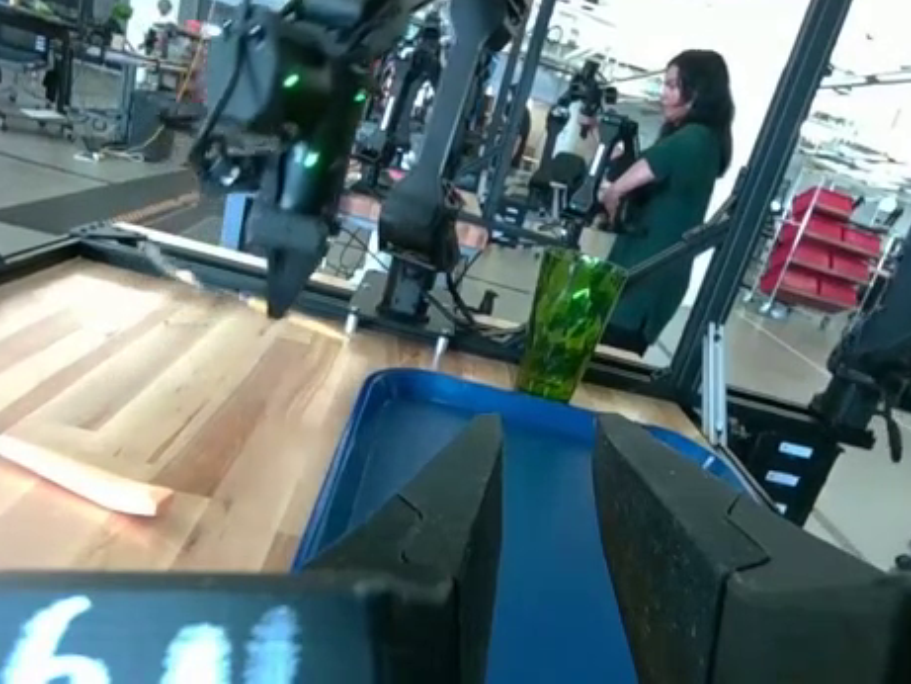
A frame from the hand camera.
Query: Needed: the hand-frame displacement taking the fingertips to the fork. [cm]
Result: 22.6cm to the left, 15.3cm down and 21.1cm forward.
